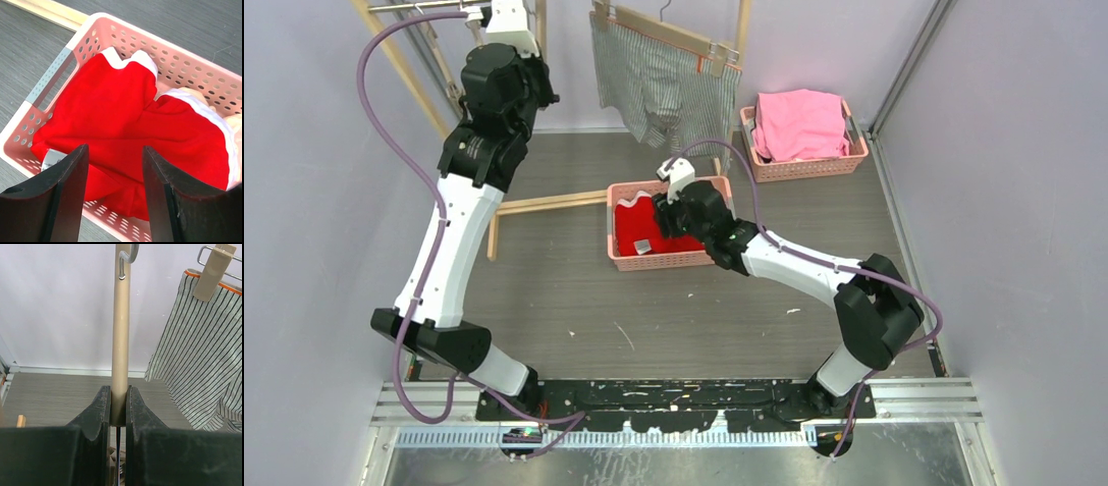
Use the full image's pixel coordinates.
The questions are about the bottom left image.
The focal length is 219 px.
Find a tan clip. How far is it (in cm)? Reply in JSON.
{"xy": [211, 272], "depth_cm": 21.7}
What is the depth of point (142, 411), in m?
0.097
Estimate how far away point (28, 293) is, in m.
0.494
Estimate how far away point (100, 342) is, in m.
0.616
